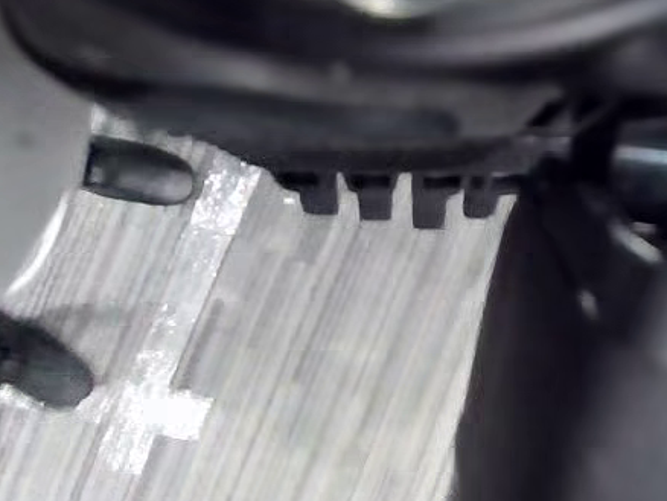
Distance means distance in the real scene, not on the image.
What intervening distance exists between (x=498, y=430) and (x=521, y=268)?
0.024 metres

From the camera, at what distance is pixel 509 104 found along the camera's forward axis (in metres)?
0.050

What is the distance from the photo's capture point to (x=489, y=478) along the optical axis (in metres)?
0.064

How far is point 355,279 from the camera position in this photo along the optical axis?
68.0cm

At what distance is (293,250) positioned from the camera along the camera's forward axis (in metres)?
0.656

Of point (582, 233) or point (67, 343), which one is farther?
point (67, 343)

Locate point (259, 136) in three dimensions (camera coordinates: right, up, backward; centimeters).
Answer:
(-1.0, 1.6, -6.6)

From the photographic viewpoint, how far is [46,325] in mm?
616

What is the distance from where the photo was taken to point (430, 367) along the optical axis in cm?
73.0

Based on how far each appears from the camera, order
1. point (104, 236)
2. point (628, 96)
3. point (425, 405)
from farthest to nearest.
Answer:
point (425, 405) → point (104, 236) → point (628, 96)

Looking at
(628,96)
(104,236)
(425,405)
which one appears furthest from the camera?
(425,405)

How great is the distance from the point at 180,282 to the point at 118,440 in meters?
0.232

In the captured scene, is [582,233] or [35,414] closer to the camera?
[582,233]

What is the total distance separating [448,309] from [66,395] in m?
0.520

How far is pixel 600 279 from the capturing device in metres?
0.044

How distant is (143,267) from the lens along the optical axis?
0.626m

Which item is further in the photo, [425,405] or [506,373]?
[425,405]

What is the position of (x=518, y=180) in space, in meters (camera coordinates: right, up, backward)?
(0.029, 0.011, -0.068)

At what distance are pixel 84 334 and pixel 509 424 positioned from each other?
2.176 feet

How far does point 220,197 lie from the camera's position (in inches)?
24.71

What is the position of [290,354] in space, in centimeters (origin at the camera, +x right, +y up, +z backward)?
(-6.1, -15.2, -68.3)

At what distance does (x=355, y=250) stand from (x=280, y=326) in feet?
0.502

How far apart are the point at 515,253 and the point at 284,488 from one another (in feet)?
2.511
